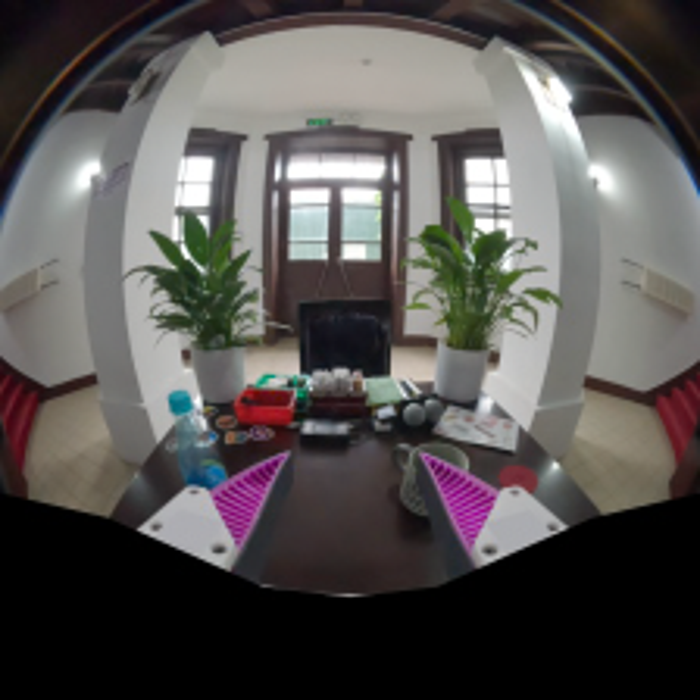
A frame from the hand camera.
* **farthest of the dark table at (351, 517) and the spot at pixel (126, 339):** the spot at pixel (126, 339)
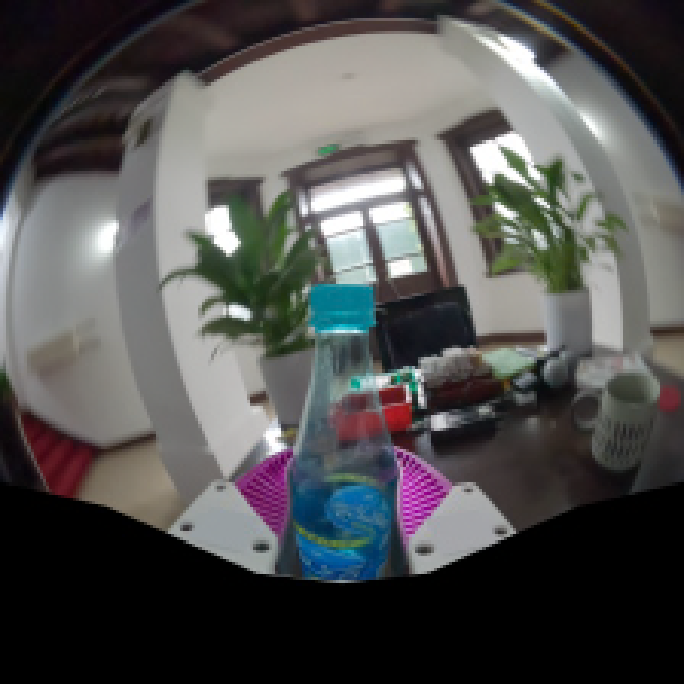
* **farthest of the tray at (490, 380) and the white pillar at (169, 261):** the white pillar
